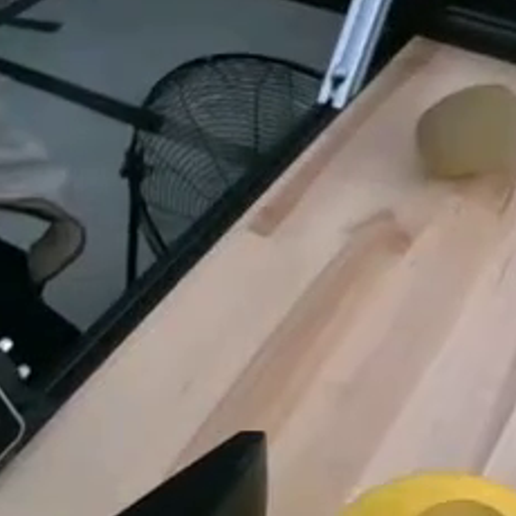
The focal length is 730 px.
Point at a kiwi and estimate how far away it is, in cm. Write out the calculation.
Position in the image: (474, 126)
Edges: (466, 89), (479, 173)
Size in the image = sqrt((479 - 466)**2 + (173 - 89)**2) = 85 px
Real size ~ 4.9 cm
Distance = focal length * real size / size in the image = 730 * 4.9 / 85 = 42.1 cm
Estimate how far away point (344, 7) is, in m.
0.566
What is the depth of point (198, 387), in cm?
34.9
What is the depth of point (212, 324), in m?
0.374
